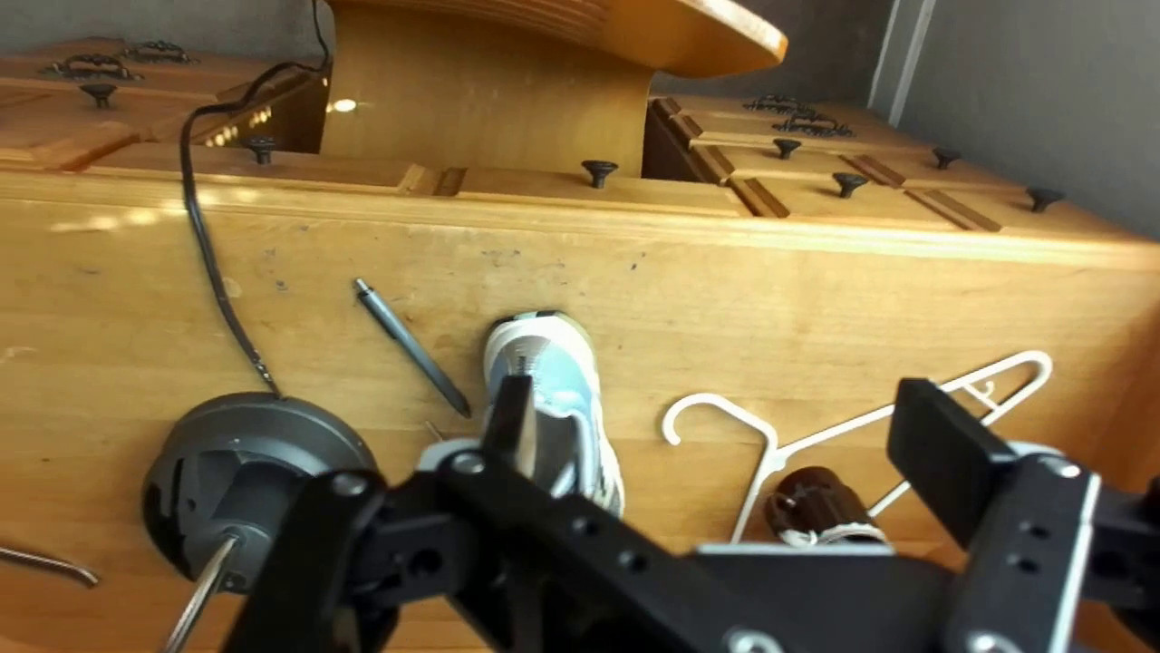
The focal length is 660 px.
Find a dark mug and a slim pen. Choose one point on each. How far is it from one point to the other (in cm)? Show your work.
Dark mug: at (816, 504), depth ≈ 53.9 cm
Slim pen: at (412, 344), depth ≈ 50.1 cm
Difference in the image plane ≈ 34.3 cm
Depth difference = 53.9 - 50.1 = 3.8 cm
Straight-line distance = √(difference in the image plane² + depth difference²) = √(34.3² + 3.8²) = 34.5 cm
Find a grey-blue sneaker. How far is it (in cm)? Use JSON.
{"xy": [544, 349], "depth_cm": 45.4}
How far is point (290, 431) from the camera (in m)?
0.499
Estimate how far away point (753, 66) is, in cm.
42.4
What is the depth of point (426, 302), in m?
0.492
